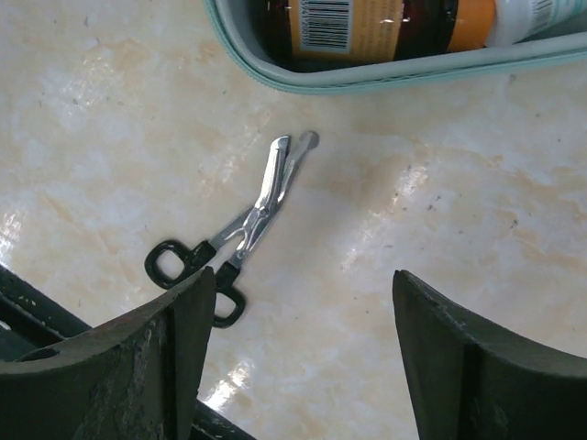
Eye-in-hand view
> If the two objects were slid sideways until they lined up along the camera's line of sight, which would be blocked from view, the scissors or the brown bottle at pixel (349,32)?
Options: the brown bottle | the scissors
the scissors
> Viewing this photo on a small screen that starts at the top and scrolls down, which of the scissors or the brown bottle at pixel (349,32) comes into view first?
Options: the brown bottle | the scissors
the brown bottle
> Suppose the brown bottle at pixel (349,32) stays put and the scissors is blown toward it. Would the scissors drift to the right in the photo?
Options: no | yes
yes
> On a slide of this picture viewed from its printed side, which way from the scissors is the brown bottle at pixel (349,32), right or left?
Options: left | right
right
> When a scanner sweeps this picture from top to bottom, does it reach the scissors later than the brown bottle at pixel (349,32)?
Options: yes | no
yes
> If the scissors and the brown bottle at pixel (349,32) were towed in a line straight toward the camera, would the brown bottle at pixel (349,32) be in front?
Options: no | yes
yes
